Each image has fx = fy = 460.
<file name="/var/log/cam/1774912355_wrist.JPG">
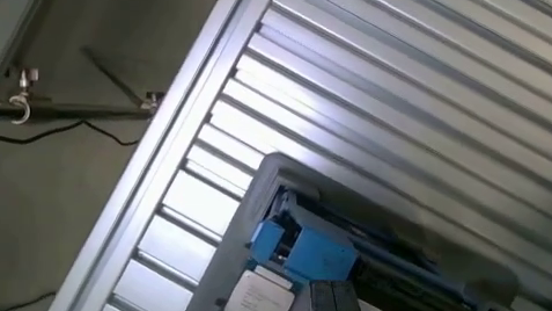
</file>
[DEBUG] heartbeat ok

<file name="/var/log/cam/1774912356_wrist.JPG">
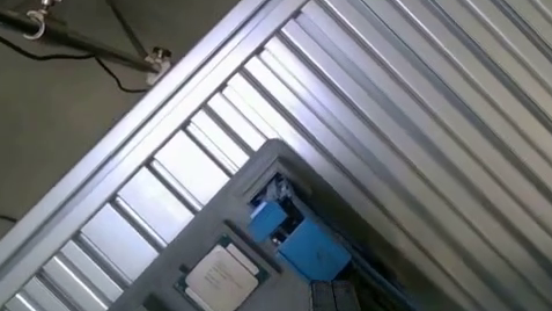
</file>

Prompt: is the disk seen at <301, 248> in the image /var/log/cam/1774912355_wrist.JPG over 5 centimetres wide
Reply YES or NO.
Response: NO

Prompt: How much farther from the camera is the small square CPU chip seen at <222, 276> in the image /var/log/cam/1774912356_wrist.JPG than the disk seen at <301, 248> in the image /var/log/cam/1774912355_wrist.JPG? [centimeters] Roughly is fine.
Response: 14 centimetres

